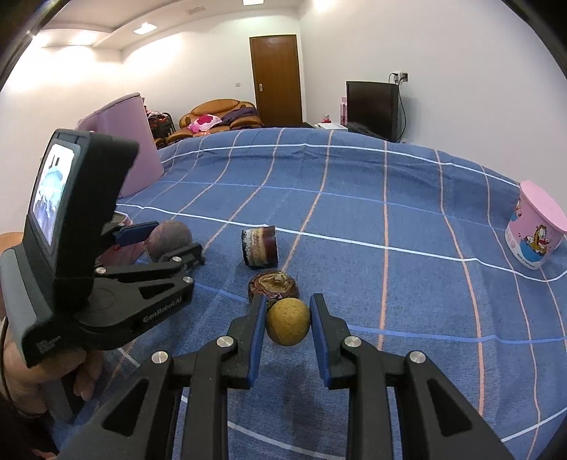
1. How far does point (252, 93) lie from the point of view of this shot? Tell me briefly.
The distance from the camera to point (252, 93) is 336.3 centimeters.
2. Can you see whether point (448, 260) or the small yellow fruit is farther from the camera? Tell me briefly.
Of point (448, 260) and the small yellow fruit, the camera is farther from point (448, 260).
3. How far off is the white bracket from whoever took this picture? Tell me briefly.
I don't see the white bracket anywhere in the frame.
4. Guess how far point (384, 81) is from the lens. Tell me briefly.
Relative to the camera, point (384, 81) sits at a depth of 125.9 centimeters.
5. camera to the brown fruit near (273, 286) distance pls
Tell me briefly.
From the viewpoint of this photo, the brown fruit near (273, 286) is 15.1 centimeters away.
